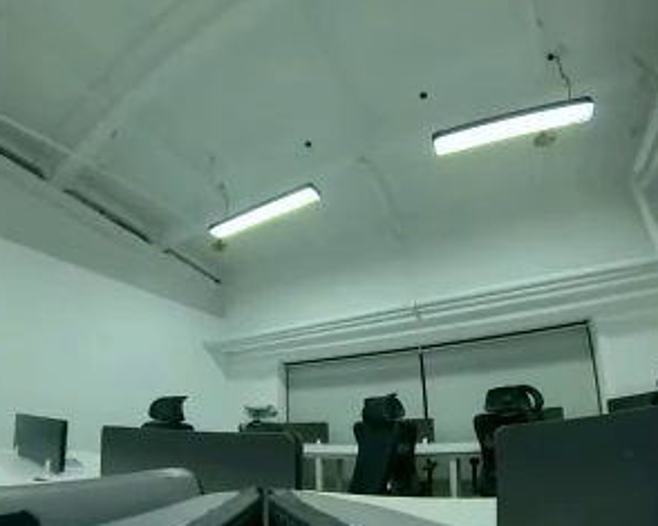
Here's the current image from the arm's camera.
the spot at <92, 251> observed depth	132.2 inches
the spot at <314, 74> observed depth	107.3 inches
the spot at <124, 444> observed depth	35.7 inches
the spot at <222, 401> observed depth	171.5 inches
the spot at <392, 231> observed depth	171.8 inches
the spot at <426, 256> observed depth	160.2 inches
